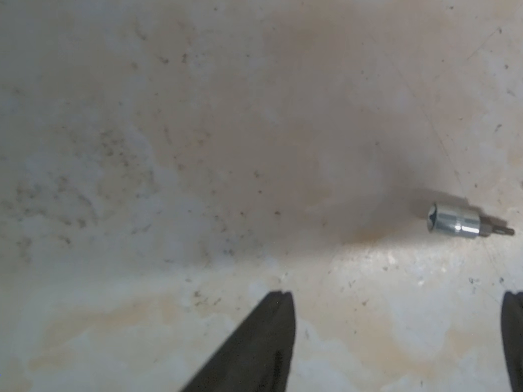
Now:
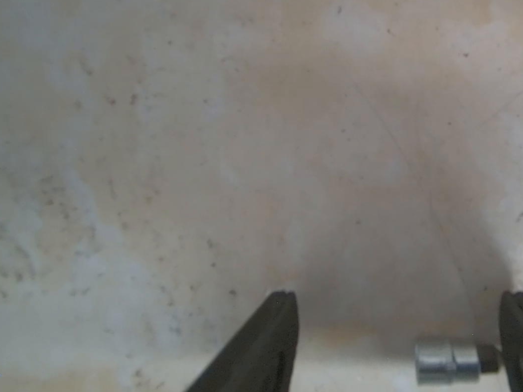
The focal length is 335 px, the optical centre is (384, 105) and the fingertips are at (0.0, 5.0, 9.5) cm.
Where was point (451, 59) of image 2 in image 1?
[440, 11]
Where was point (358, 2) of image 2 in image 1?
out of view
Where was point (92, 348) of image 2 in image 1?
[153, 278]
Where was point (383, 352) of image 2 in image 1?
[402, 246]
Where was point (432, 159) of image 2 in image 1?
[431, 89]
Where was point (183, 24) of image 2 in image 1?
out of view
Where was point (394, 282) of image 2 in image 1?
[408, 188]
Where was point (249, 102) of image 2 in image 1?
[284, 54]
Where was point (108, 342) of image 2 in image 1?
[168, 270]
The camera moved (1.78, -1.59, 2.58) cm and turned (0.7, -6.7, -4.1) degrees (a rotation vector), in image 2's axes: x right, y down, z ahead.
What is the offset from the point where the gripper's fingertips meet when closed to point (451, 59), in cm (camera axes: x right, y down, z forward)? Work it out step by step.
In image 1: (440, 11)
Lens distortion: small, but non-square pixels can throw off triangulation
Depth by eye ≈ 8.8 cm
Right of the camera = (x − centre x) × depth ÷ focal length = (451 − 384) × 8.8 ÷ 335 = 1.8 cm
Down from the camera = (y − centre y) × depth ÷ focal length = (59 − 105) × 8.8 ÷ 335 = -1.2 cm
Offset = (right, down, depth) − fingertips = (1.8, -1.2, 8.8) − (0.0, 5.0, 9.5) = (1.8, -6.2, -0.7) cm
Is that point where the fingertips would close? no
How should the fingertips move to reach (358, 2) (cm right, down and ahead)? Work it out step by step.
In image 1: out of view, so can't triangulate
Depth by eye ≈ 8.7 cm
Right of the camera ≈ -0.7 cm
Down from the camera ≈ -2.5 cm
Offset = (right, down, depth) − fingertips = (-0.7, -2.5, 8.7) − (0.0, 5.0, 9.5) = (-0.7, -7.5, -0.8) cm
Is that point where the fingertips would close? no
